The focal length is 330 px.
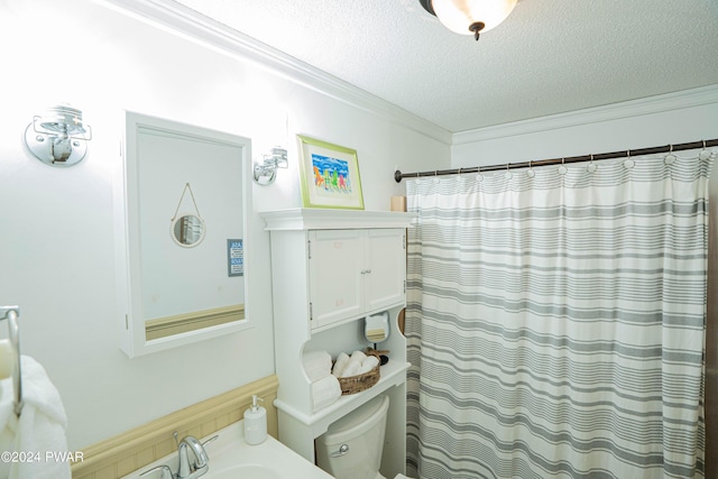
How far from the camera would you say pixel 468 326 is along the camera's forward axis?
1.91m

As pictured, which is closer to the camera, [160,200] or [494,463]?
[160,200]

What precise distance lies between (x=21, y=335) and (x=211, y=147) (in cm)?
75

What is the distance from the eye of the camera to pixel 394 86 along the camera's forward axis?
175 cm

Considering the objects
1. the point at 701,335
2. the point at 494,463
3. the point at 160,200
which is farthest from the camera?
the point at 494,463

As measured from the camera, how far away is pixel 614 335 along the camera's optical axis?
61.0 inches

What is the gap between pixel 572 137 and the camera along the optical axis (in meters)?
2.24

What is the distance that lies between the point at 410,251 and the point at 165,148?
57.6 inches

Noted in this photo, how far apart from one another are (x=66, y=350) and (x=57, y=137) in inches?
23.8

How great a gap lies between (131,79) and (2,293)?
71 cm

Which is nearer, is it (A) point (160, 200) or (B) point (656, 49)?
(A) point (160, 200)

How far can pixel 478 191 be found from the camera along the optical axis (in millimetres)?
1871

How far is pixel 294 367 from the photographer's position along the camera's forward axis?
1403 mm

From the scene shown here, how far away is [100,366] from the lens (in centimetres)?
102

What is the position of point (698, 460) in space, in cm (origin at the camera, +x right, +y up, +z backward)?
(152, -99, -149)

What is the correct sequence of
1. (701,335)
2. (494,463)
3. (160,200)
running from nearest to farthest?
1. (160,200)
2. (701,335)
3. (494,463)

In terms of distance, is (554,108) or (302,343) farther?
(554,108)

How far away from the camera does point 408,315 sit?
213cm

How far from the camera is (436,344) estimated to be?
6.64ft

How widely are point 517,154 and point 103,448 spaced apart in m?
2.72

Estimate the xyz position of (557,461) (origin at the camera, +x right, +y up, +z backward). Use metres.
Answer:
(1.00, -1.12, -1.68)

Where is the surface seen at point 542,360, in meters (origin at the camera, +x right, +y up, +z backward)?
(0.94, -0.62, -1.71)

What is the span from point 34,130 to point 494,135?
2526mm
